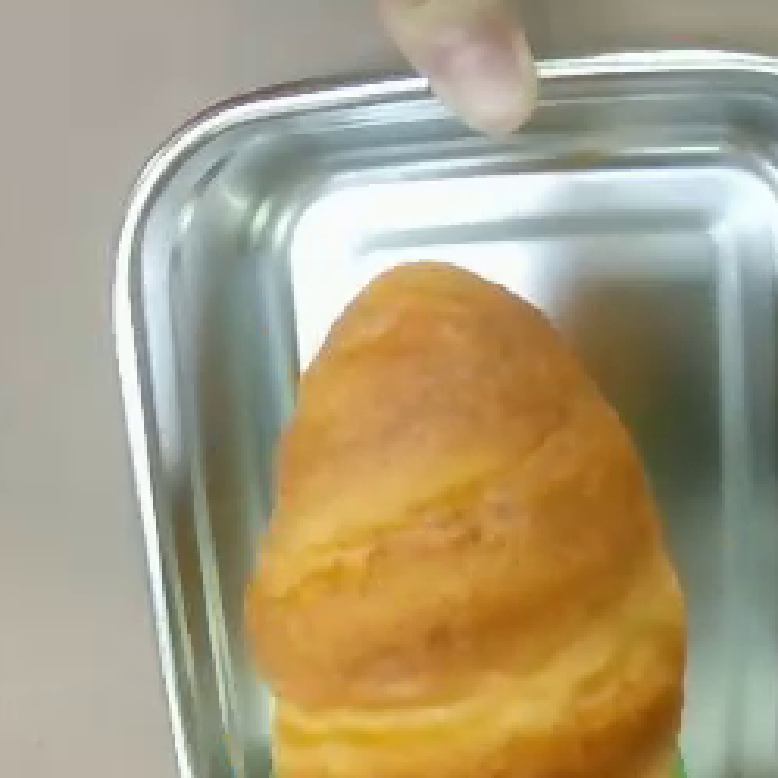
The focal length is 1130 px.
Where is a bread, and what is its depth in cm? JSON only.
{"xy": [463, 604], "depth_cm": 10.0}
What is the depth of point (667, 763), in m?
0.11
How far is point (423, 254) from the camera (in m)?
0.22
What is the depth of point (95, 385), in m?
0.24
